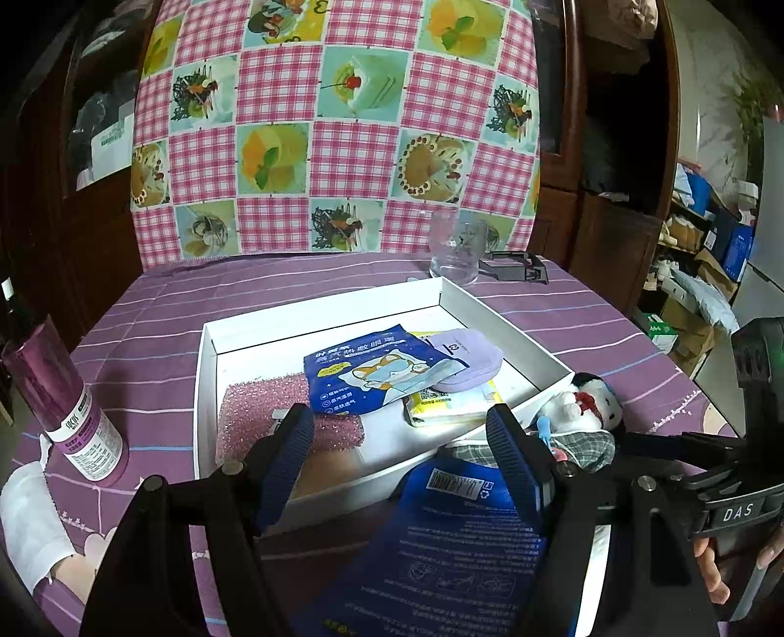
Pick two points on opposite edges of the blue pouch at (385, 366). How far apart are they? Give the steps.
Real size ≈ 9.5 cm
Endpoints: (309, 393), (436, 349)
Apparent size = √((436 − 309)² + (393 − 349)²) = 134 px
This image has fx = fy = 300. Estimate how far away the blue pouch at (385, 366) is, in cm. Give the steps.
Depth = focal length × real size / apparent size = 300 × 9.5 / 134 = 21.3 cm
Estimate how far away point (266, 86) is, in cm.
28.8
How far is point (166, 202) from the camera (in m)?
0.36
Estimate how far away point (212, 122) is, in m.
0.30
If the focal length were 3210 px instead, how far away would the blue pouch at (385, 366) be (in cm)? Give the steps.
Depth = focal length × real size / apparent size = 3210 × 9.5 / 134 = 227.6 cm
